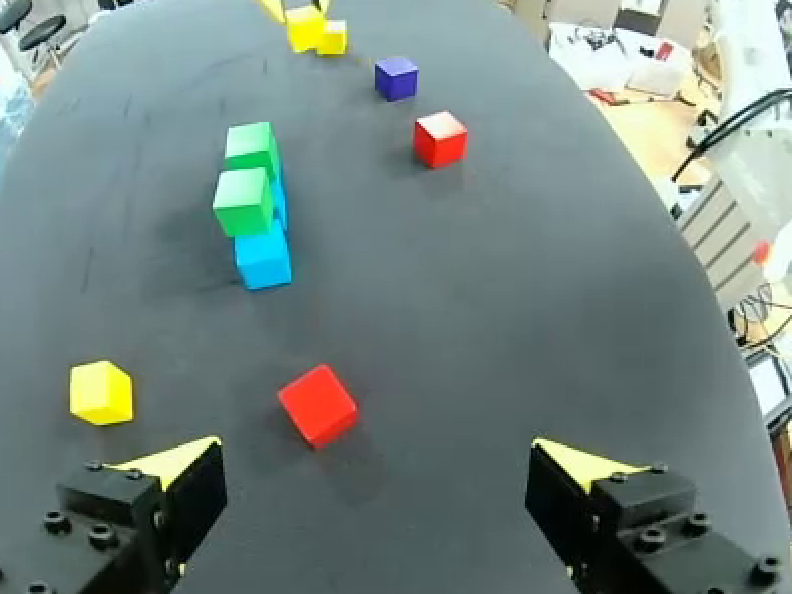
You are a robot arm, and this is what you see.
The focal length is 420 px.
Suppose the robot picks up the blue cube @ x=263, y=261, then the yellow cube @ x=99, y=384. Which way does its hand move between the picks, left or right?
left
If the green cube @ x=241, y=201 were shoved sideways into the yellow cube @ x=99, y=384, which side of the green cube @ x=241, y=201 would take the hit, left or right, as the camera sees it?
left
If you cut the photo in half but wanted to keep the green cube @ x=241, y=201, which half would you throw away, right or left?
right
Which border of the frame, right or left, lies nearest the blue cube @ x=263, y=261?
left
